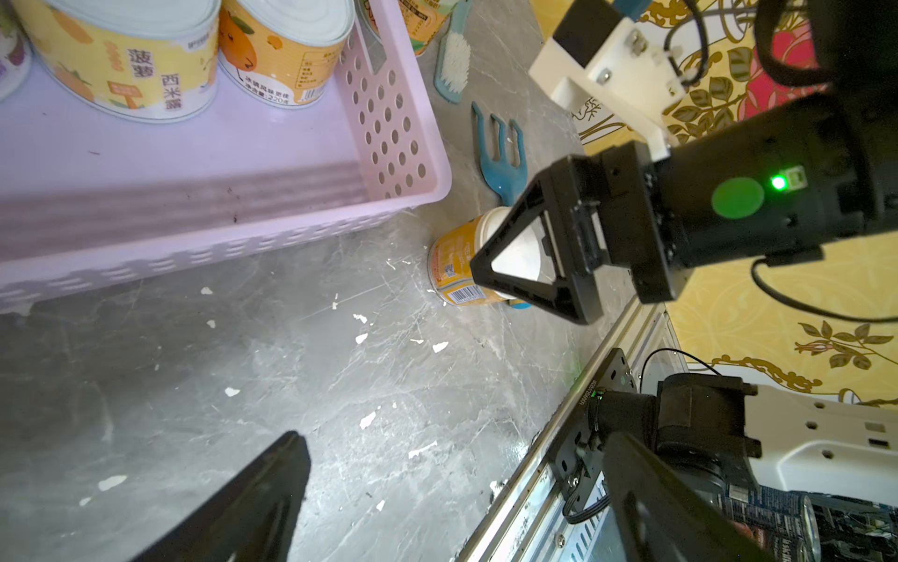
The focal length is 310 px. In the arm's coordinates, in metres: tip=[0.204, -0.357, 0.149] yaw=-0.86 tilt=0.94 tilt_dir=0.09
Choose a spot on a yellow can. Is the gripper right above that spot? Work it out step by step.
Yellow can: pixel (282, 40)
Spot straight below the gripper: (316, 402)
Gap right in the image ≈ -0.052 m
Gap up in the image ≈ 0.189 m
Image right, in the arm's axes = (cos(yaw), sin(yaw)) = (cos(-0.86), sin(-0.86)) = (0.652, -0.758)
Image up, in the arm's axes = (-sin(yaw), cos(yaw)) = (0.758, 0.652)
Move = gap right × image right + gap up × image up = -0.052 × (0.652, -0.758) + 0.189 × (0.758, 0.652) = (0.109, 0.163) m
Target = tip + move = (0.204, -0.357) + (0.109, 0.163) = (0.313, -0.194) m
Length of the move = √(0.109² + 0.163²) = 0.196 m
Lined up (within 0.02 m)? 0.196 ≥ 0.02, so no
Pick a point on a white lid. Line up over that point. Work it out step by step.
White lid: pixel (135, 18)
Spot straight below the gripper: (316, 402)
Gap right in the image ≈ -0.106 m
Gap up in the image ≈ 0.157 m
Image right, in the arm's axes = (cos(yaw), sin(yaw)) = (cos(-0.86), sin(-0.86)) = (0.652, -0.758)
Image up, in the arm's axes = (-sin(yaw), cos(yaw)) = (0.758, 0.652)
Move = gap right × image right + gap up × image up = -0.106 × (0.652, -0.758) + 0.157 × (0.758, 0.652) = (0.050, 0.183) m
Target = tip + move = (0.204, -0.357) + (0.050, 0.183) = (0.254, -0.174) m
Length of the move = √(0.050² + 0.183²) = 0.190 m
Lined up to begin with (within 0.02 m)? 0.190 ≥ 0.02, so no
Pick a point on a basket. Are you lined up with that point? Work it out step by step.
Basket: pixel (126, 202)
Spot straight below the gripper: (316, 402)
Gap right in the image ≈ -0.107 m
Gap up in the image ≈ 0.103 m
Image right, in the arm's axes = (cos(yaw), sin(yaw)) = (cos(-0.86), sin(-0.86)) = (0.652, -0.758)
Image up, in the arm's axes = (-sin(yaw), cos(yaw)) = (0.758, 0.652)
Move = gap right × image right + gap up × image up = -0.107 × (0.652, -0.758) + 0.103 × (0.758, 0.652) = (0.008, 0.148) m
Target = tip + move = (0.204, -0.357) + (0.008, 0.148) = (0.212, -0.209) m
Length of the move = √(0.008² + 0.148²) = 0.148 m
Lined up (within 0.02 m)? 0.148 ≥ 0.02, so no
